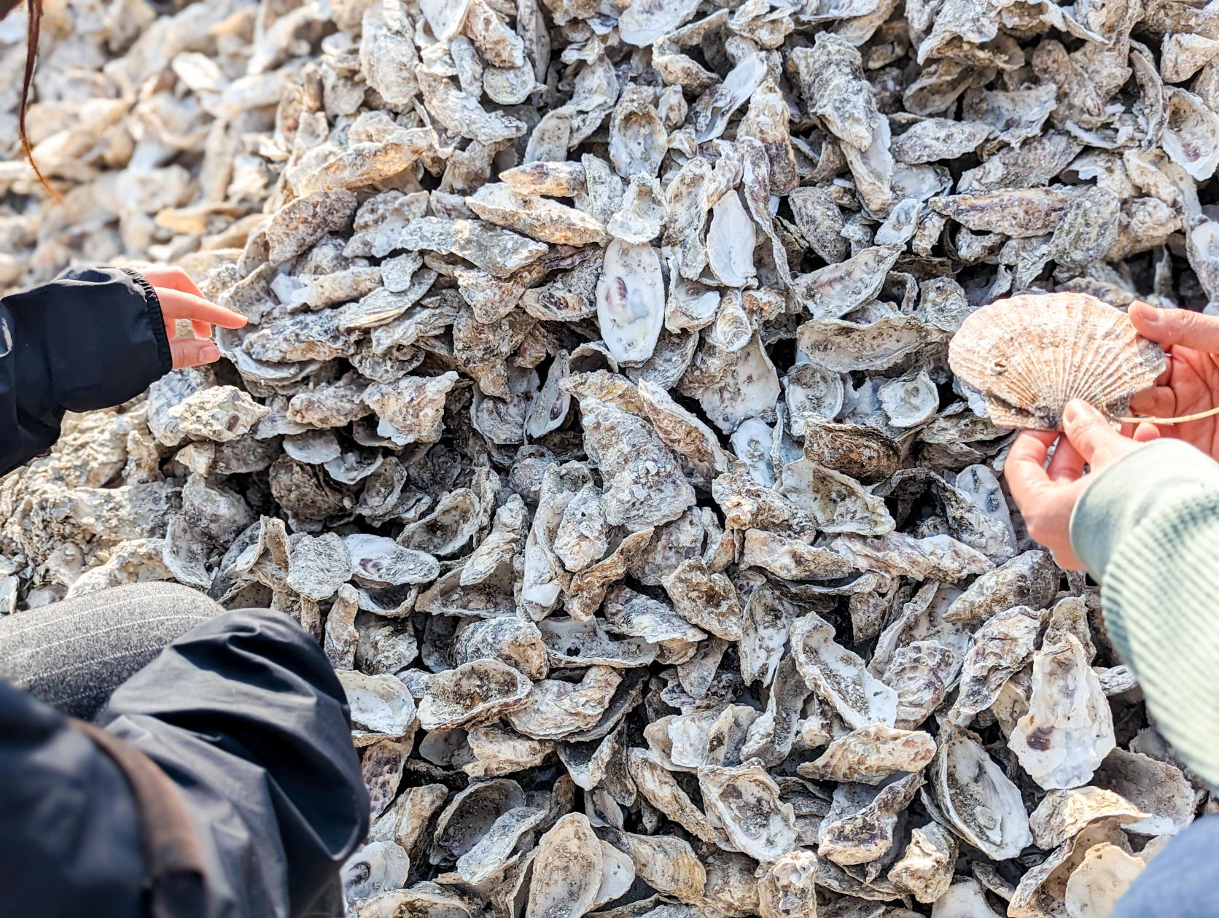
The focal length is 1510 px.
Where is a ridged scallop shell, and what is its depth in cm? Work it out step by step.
Location: (1051, 359)
Opposite edges: (948, 356), (1166, 361)
Span in the image = √((1166 - 948)² + (361 - 356)²) = 218 px
Real span ≈ 11.3 cm
Depth = focal length · real span / span in the image = 1510 · 11.3 / 218 = 78.3 cm
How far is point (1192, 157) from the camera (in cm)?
97.9
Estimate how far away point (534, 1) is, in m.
1.06
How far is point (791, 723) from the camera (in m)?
0.86
